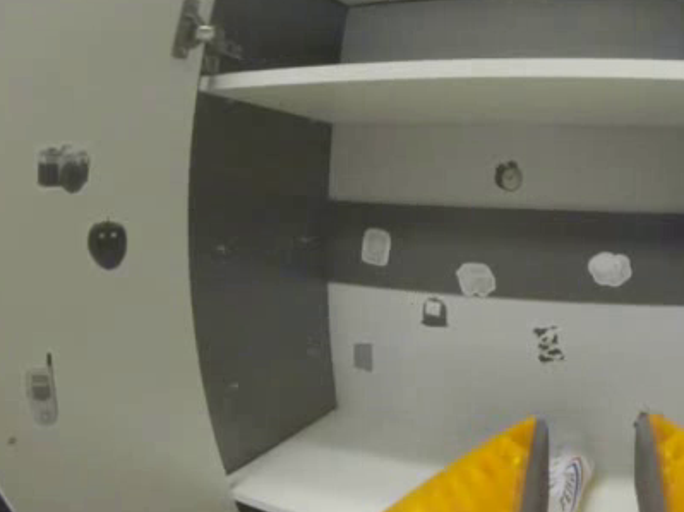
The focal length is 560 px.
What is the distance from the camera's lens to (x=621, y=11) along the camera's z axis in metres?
0.525

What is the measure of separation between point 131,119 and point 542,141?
0.454m

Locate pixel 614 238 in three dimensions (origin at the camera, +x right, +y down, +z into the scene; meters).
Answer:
(0.306, -0.019, 0.564)

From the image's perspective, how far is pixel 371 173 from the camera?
0.715 m

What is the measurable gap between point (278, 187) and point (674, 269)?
0.470 meters

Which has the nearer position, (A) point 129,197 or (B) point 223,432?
(A) point 129,197

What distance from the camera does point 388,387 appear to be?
2.388 feet

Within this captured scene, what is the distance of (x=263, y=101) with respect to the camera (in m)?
0.563

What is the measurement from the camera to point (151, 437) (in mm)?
443

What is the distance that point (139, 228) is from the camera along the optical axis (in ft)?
1.452

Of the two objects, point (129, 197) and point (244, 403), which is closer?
point (129, 197)

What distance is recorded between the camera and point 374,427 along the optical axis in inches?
27.86

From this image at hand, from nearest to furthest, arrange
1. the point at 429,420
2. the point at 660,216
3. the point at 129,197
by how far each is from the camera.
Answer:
the point at 129,197 → the point at 660,216 → the point at 429,420

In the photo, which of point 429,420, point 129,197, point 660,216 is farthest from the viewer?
point 429,420

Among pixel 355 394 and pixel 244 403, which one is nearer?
pixel 244 403

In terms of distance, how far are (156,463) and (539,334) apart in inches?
18.00

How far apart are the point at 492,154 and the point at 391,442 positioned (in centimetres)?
42.3

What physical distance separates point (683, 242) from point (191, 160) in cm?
52.9

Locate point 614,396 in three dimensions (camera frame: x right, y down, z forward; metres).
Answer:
(0.307, 0.200, 0.577)

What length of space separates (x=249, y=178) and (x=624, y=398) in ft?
1.684

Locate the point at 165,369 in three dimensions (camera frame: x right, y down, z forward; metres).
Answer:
(-0.166, 0.112, 0.469)

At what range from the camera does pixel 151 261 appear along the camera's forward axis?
456 millimetres

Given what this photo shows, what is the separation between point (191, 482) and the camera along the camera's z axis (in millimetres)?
480
